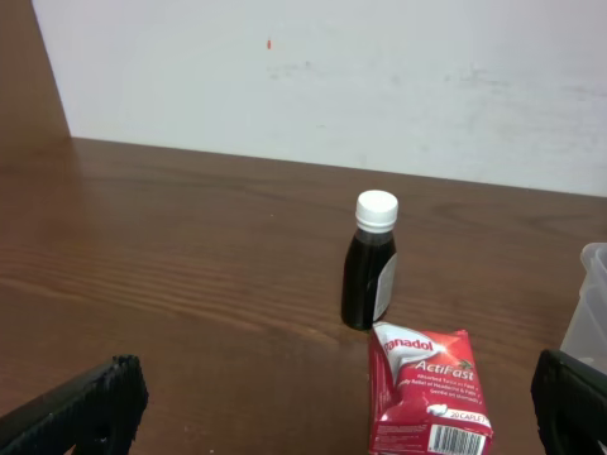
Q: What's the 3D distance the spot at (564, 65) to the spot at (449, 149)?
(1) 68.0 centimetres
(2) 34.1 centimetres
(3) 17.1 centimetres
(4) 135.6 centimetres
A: (3) 17.1 centimetres
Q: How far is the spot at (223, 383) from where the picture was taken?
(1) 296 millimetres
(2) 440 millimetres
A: (1) 296 millimetres
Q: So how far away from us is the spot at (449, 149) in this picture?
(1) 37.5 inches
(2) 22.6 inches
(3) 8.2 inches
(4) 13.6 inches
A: (2) 22.6 inches
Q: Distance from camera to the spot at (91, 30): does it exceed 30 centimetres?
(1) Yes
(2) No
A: (1) Yes
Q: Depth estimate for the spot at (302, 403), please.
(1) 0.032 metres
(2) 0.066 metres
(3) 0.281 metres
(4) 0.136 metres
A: (3) 0.281 metres
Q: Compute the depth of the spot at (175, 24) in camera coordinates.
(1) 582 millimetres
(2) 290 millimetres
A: (1) 582 millimetres
